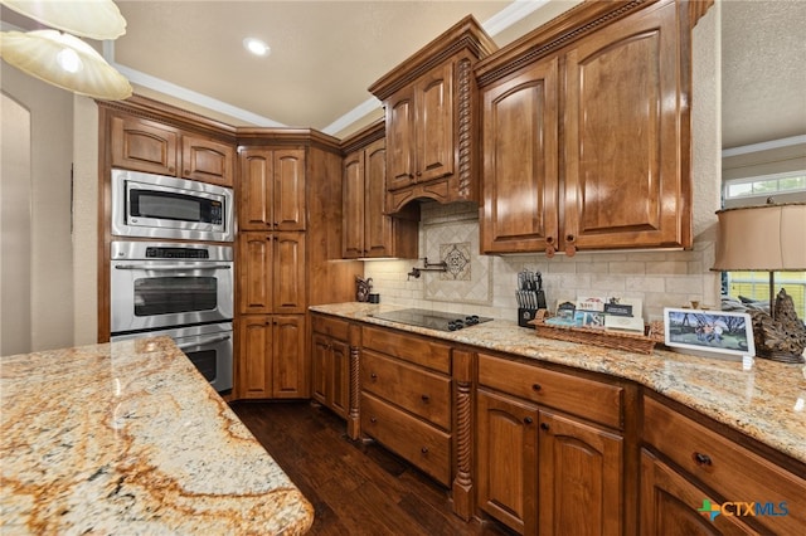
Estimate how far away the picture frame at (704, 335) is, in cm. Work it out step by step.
Opposite edges: (664, 329), (753, 334)
Real size ≈ 35.6 cm
Size in pixels = √((753 − 664)² + (334 − 329)²) = 89 px
Focal length ≈ 310 px
Distance from the camera = focal length × real size / size in pixels = 310 × 35.6 / 89 = 124.0 cm
